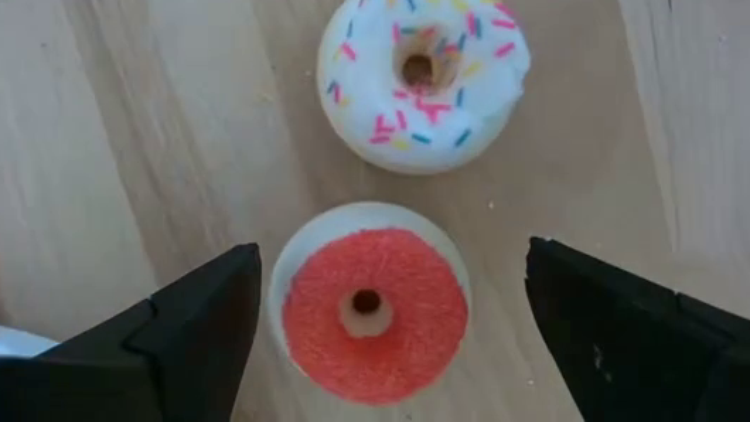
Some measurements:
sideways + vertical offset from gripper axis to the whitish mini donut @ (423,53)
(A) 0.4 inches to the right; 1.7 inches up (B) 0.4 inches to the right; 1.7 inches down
A
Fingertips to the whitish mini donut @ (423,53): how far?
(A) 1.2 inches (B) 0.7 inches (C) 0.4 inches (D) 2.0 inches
D
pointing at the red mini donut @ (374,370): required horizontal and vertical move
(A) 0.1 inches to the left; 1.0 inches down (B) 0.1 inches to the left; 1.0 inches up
A
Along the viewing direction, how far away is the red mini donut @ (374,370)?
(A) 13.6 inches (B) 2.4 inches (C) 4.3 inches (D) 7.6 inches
C
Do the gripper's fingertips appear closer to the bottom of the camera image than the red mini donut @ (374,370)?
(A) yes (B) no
B
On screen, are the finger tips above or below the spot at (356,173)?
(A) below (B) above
A
